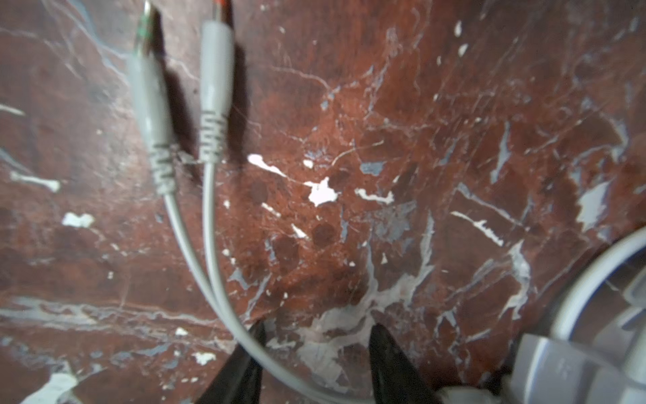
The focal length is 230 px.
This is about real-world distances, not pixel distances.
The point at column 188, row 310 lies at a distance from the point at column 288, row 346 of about 4 cm.
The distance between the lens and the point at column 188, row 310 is 9 cm.
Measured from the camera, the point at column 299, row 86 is 7 cm away.
